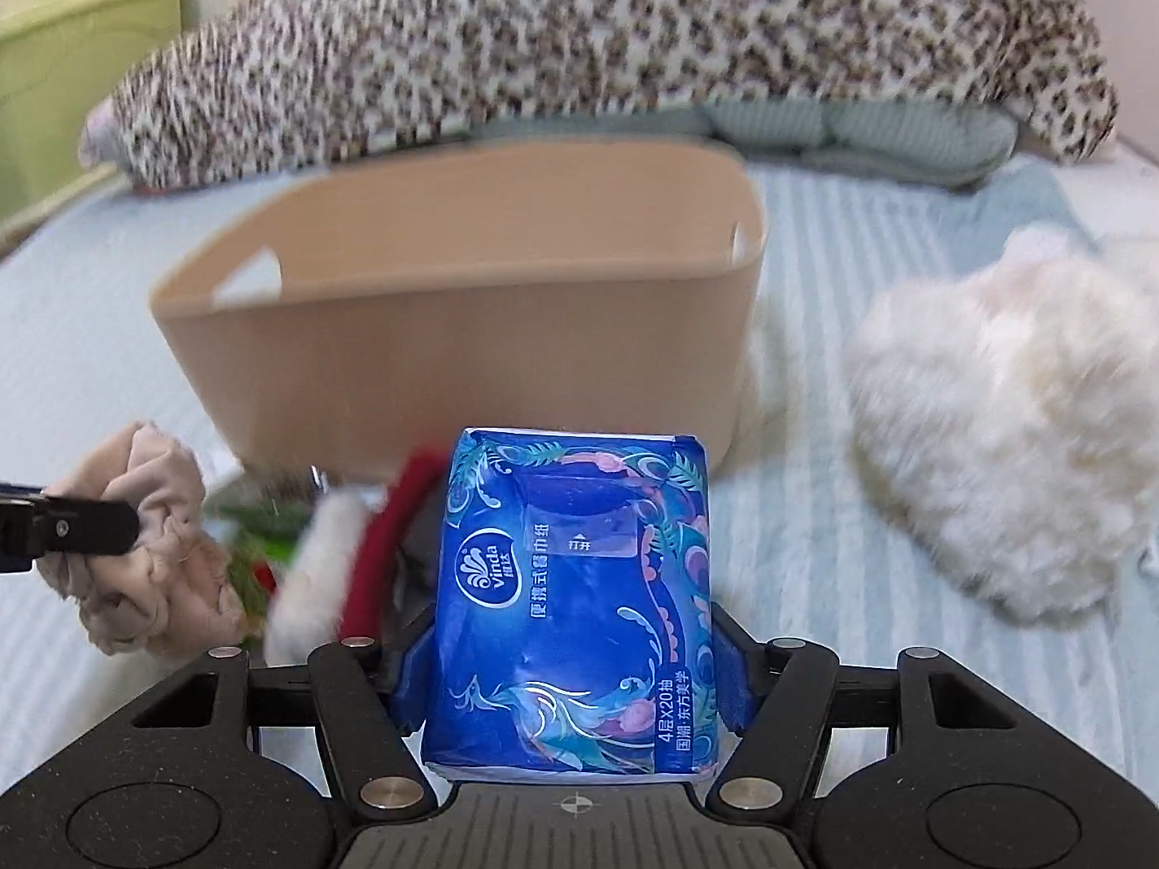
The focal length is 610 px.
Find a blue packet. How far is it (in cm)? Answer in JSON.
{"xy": [571, 618], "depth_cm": 11.8}
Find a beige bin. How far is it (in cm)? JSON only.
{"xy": [400, 303], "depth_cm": 20.7}
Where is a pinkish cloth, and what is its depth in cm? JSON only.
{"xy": [164, 596], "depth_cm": 18.0}
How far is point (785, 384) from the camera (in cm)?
32.6
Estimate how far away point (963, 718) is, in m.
0.07
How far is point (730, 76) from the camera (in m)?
0.53
